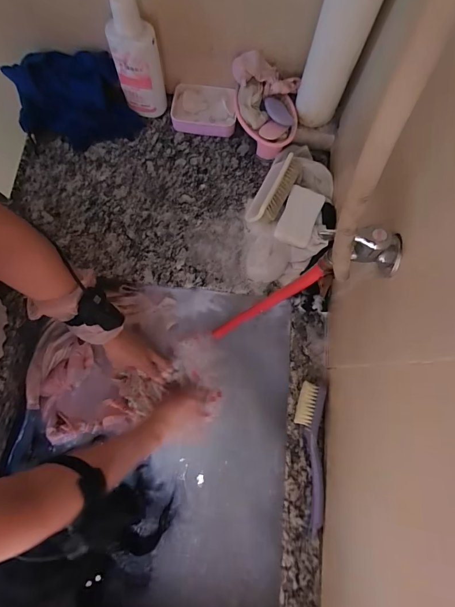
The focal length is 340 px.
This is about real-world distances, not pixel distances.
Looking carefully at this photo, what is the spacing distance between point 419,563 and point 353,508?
4.82 inches

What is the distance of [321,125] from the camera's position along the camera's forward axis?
0.62m

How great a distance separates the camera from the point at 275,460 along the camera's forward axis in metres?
0.67

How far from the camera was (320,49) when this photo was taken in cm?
55.4

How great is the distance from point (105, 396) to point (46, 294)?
0.949 ft

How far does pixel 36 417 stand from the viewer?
0.65 m

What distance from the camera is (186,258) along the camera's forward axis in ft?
2.03

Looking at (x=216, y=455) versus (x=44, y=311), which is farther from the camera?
(x=216, y=455)

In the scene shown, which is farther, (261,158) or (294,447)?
(261,158)

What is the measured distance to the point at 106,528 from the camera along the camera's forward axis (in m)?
0.62

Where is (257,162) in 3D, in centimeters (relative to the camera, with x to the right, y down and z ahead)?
(5.8, -28.0, 66.0)

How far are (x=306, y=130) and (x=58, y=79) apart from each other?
465 millimetres

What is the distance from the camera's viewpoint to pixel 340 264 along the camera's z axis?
35.3 cm

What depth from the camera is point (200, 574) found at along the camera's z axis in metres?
0.63

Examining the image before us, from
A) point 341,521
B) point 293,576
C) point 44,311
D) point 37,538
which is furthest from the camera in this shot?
point 341,521

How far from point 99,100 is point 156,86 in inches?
4.60

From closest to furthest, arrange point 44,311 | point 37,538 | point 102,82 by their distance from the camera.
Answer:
point 37,538 < point 44,311 < point 102,82

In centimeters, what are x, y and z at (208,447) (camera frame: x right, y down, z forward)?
(-3.8, 27.5, 68.5)

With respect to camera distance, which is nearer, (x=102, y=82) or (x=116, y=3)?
(x=116, y=3)

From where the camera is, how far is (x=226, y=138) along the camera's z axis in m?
0.67

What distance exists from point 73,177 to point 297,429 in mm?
610

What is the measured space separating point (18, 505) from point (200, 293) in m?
0.45

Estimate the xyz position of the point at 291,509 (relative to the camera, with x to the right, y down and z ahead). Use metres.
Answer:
(0.098, 0.310, 0.549)
